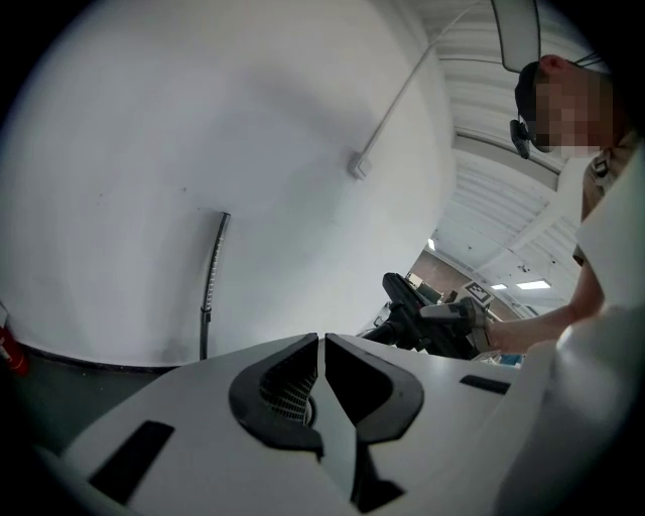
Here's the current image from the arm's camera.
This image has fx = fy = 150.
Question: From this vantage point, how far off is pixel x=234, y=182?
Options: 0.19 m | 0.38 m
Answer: 0.38 m

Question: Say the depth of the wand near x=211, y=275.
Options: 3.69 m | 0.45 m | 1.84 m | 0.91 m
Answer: 0.45 m

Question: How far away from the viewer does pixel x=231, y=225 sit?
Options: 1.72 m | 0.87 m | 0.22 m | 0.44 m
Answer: 0.44 m

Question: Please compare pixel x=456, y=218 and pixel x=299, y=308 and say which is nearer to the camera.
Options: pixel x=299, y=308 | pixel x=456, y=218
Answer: pixel x=299, y=308

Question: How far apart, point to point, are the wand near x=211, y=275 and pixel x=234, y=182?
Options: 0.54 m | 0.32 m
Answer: 0.32 m

